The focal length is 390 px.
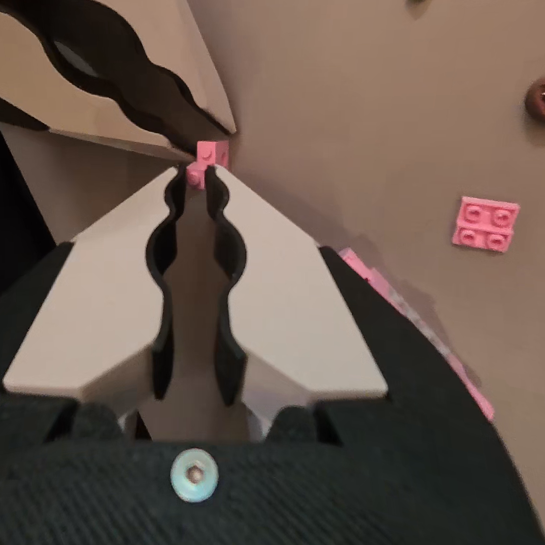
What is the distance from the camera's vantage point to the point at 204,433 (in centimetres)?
22.4

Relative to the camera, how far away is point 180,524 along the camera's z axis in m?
0.050

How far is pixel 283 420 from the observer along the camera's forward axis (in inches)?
2.56

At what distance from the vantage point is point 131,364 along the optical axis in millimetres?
68

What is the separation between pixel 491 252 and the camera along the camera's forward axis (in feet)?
0.521

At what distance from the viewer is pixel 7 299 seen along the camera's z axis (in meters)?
0.072

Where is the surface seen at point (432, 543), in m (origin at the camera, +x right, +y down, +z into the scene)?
(0.016, 0.029, 0.055)

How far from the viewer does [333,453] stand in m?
0.060

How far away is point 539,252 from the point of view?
6.13 inches

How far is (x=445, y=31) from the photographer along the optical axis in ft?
0.442
